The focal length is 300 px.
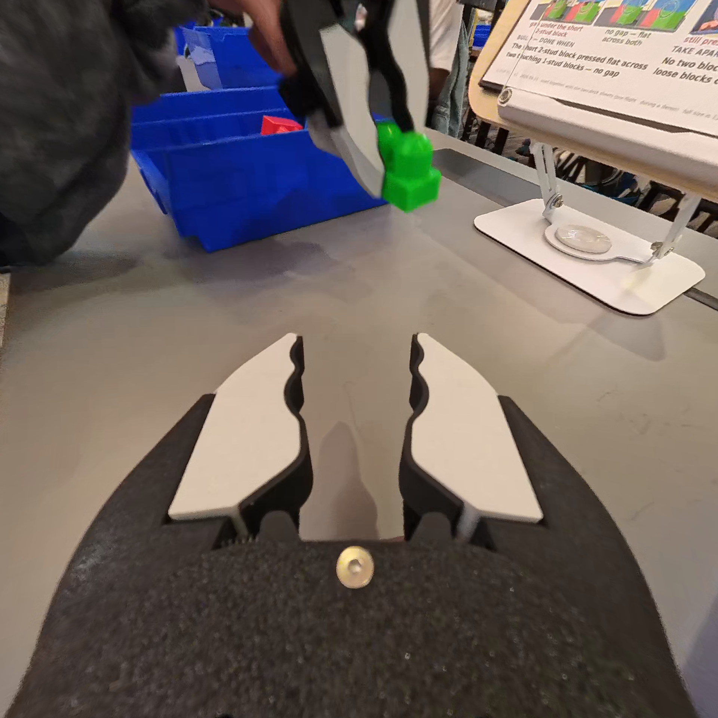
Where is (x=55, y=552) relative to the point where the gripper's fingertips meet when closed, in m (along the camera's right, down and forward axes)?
(-0.153, 0.108, 0.009)

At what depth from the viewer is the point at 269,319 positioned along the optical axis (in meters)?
0.270

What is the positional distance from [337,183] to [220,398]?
35.2 centimetres

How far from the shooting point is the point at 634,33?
0.230 metres

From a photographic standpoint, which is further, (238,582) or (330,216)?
(330,216)

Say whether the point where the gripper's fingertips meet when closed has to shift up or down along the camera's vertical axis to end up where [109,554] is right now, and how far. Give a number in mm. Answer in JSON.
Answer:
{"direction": "down", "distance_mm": 45}

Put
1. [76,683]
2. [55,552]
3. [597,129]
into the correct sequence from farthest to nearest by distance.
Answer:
[597,129]
[55,552]
[76,683]

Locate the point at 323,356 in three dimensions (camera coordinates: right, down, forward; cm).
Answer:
(-2.9, -0.2, 24.4)

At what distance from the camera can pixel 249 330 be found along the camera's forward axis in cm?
26.0

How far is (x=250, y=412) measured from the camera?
0.085 metres

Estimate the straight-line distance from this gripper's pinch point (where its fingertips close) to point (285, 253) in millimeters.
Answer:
240

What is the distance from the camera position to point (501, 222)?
0.402 m

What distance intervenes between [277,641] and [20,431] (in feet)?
0.838

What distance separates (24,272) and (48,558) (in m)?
0.294

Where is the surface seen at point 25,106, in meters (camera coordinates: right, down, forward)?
(-0.218, -0.165, 0.197)

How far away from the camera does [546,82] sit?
270 millimetres

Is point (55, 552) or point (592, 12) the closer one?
point (55, 552)

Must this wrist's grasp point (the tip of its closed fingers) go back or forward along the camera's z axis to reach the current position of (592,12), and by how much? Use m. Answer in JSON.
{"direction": "forward", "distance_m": 0.106}

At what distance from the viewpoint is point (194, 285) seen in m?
0.296

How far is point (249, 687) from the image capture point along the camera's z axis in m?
0.038

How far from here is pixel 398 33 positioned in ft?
0.593

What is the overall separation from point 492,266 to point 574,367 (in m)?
0.146

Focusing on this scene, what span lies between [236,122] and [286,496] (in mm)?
533

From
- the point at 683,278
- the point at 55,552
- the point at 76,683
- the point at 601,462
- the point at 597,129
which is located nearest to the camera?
the point at 76,683

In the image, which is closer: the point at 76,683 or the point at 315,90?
the point at 76,683

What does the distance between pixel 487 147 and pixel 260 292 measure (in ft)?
11.016

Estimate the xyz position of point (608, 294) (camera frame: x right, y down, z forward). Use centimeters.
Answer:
(25.4, -6.6, 30.7)
